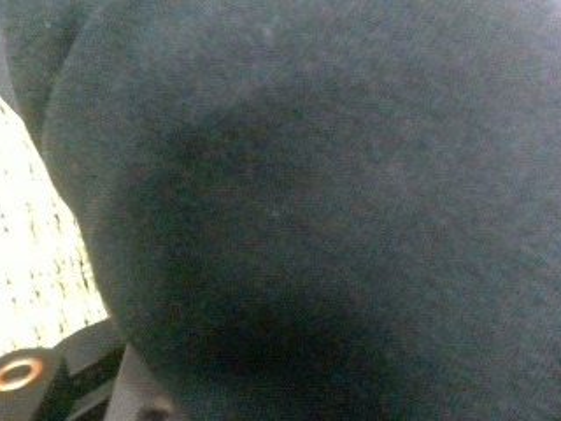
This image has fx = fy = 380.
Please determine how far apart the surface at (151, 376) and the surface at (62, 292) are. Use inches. 4.5
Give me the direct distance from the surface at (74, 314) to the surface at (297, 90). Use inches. 5.9
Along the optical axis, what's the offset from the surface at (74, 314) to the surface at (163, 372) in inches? -3.7
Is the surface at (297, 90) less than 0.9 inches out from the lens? no
